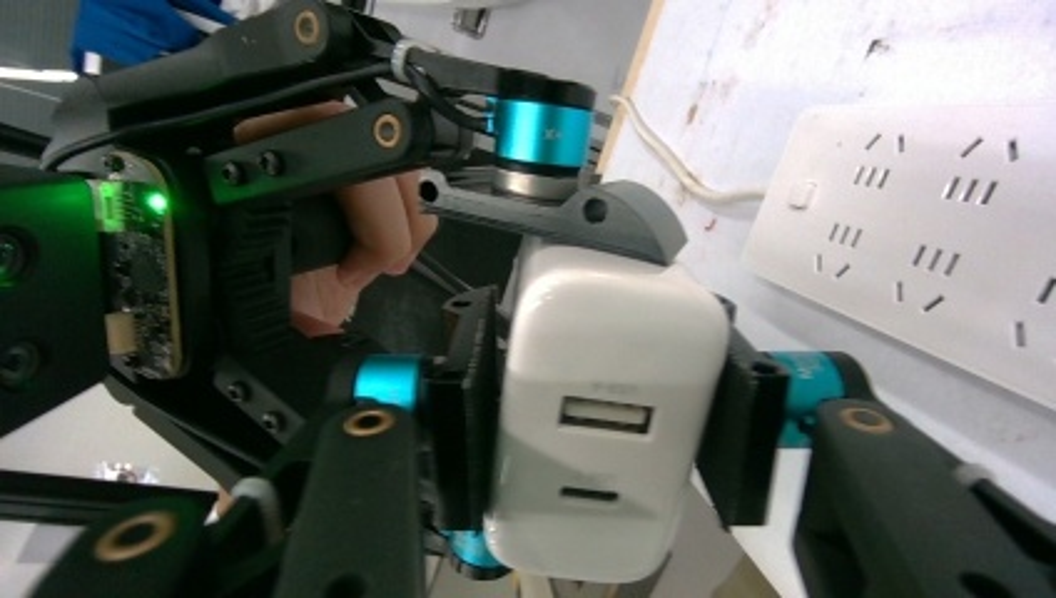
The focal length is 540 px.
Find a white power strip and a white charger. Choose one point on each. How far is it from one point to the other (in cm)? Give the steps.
White power strip: pixel (902, 230), depth ≈ 20.3 cm
White charger: pixel (621, 327), depth ≈ 5.6 cm
Difference in the image plane ≈ 13.5 cm
Depth difference = 20.3 - 5.6 = 14.7 cm
Total distance = sqrt(difference in the image plane^2 + depth difference^2) = sqrt(13.5^2 + 14.7^2) = 20.0 cm
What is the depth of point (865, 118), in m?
0.232
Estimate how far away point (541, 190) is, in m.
0.069
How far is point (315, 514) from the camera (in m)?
0.066
